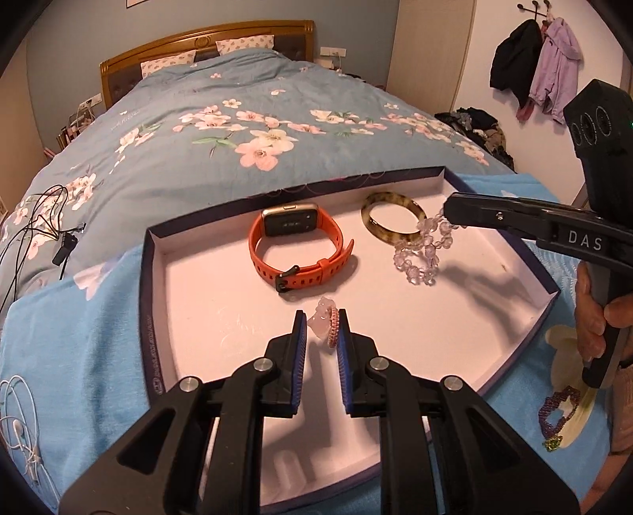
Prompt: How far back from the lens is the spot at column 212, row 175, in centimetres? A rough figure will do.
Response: Roughly 33 cm.

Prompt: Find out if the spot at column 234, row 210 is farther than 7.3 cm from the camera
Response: Yes

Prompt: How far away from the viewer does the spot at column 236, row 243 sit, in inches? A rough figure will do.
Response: About 7 in from the camera.

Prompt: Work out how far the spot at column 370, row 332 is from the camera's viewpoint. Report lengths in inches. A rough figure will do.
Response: 6 in or so.

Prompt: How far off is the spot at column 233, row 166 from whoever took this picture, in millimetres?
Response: That's 347 mm.

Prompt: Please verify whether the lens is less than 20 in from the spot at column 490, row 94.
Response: No

